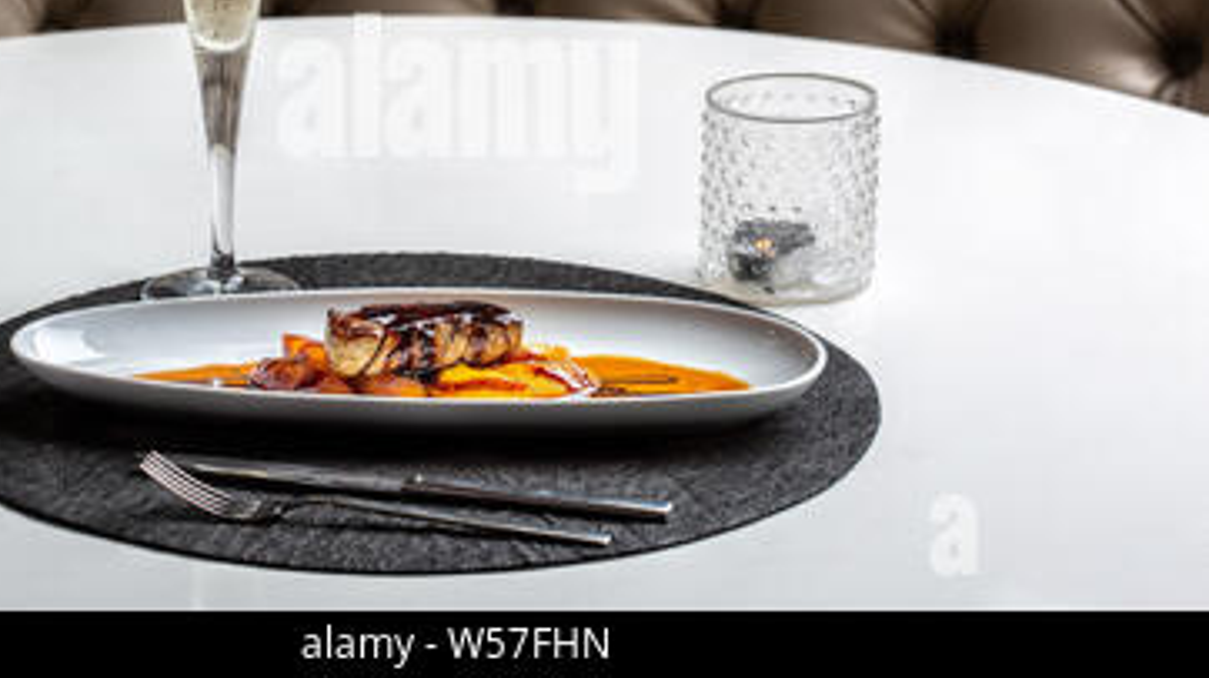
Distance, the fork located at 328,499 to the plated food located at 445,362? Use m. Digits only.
0.10
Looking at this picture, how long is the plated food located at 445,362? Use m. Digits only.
0.25
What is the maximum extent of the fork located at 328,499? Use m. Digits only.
0.18
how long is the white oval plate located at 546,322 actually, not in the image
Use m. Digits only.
0.34
